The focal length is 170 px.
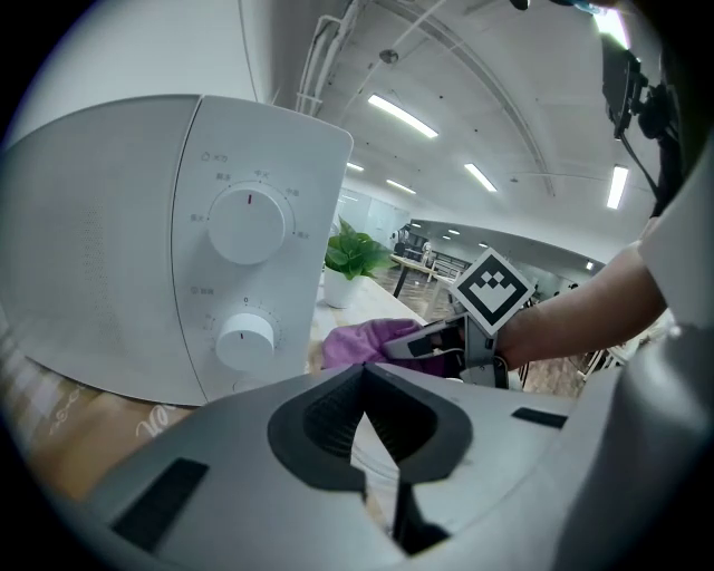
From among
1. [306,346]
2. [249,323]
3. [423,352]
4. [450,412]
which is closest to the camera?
[450,412]

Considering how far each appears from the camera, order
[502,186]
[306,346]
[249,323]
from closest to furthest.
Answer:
[249,323] < [306,346] < [502,186]

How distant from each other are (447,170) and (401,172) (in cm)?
156.0

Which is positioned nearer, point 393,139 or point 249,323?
point 249,323

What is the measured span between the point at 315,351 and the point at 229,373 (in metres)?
0.158

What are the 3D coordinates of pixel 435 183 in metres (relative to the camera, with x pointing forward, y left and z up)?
(4.784, -2.485, 3.248)

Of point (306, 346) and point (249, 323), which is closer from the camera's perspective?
point (249, 323)

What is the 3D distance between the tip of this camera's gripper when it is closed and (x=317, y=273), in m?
0.070

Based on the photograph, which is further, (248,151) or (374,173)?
(374,173)

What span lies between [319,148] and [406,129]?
4.650 meters

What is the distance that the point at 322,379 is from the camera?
82 mm

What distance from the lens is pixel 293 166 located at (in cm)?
8.2

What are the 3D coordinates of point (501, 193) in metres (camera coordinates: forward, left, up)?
(3.405, -3.793, 2.388)

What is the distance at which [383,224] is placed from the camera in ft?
18.328

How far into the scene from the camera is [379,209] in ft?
17.791

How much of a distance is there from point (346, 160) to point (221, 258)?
0.097 metres

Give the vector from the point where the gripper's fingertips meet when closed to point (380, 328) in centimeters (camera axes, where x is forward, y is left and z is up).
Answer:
(13.2, -2.3, -1.4)

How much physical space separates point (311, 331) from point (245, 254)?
0.846ft

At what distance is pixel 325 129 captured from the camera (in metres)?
0.079

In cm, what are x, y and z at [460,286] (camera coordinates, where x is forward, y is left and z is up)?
(15.8, -10.3, -0.4)

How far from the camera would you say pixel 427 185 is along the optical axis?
198.91 inches

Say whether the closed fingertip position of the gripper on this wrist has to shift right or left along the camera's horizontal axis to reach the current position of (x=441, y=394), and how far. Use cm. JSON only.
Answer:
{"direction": "right", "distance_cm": 2.9}

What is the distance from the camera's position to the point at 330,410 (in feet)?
0.227

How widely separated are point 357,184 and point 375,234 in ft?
5.902

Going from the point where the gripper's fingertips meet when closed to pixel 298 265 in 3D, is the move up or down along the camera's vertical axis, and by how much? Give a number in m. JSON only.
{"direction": "up", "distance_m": 0.064}

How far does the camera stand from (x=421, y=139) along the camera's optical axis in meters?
3.214

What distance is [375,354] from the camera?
0.731 feet
